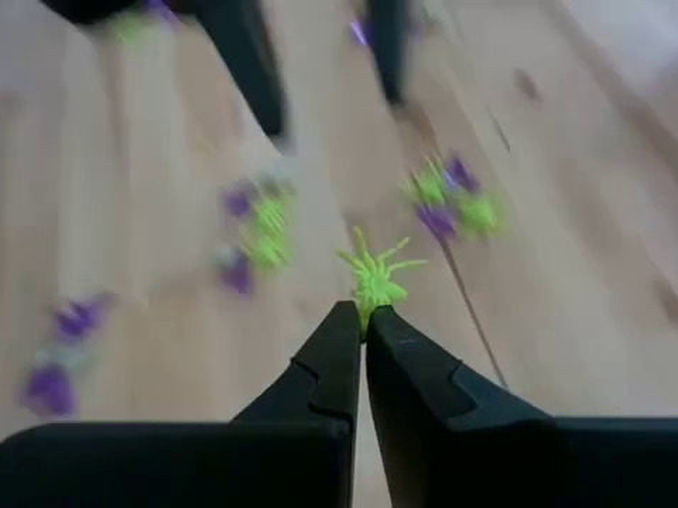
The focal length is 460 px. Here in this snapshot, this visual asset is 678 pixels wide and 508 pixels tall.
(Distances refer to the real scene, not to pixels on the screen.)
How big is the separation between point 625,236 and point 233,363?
20.1cm

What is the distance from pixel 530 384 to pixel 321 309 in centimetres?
10.2

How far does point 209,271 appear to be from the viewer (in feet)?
0.841

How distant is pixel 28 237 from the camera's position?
0.295 m

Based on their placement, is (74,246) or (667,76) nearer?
(667,76)

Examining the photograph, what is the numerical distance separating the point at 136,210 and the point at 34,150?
0.396 feet

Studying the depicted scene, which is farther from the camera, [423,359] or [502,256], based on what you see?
[502,256]

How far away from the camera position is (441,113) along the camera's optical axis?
0.275 metres

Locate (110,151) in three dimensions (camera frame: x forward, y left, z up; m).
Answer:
(0.317, 0.161, 0.072)

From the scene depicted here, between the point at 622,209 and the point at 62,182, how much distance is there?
34.4cm

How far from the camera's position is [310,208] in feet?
0.864

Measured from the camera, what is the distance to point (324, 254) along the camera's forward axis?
0.813ft

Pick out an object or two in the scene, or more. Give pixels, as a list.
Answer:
- spiky yellow-green plastic trinket [375, 277]

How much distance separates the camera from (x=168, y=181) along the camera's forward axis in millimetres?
293

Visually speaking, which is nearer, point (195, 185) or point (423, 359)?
point (423, 359)

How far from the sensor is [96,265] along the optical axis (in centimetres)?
27.3

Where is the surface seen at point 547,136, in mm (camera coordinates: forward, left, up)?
(254, -115, 65)

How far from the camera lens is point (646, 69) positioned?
261mm
